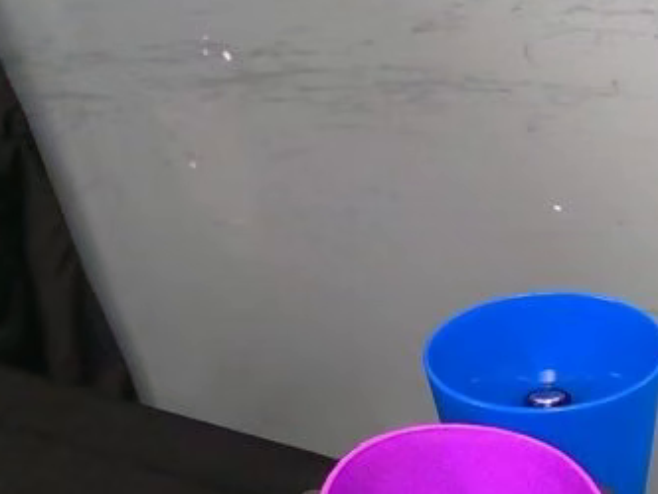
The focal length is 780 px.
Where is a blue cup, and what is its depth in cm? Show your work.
Location: (552, 368)
Edges: (461, 313), (653, 438)
Apparent size = √((653 - 461)² + (438 - 313)²) = 229 px
Physical size ≈ 6.3 cm
Distance = focal length × physical size / apparent size = 780 × 6.3 / 229 = 21.5 cm
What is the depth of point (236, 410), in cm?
101.0
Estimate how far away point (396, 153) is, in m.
0.708
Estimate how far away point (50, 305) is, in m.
0.901
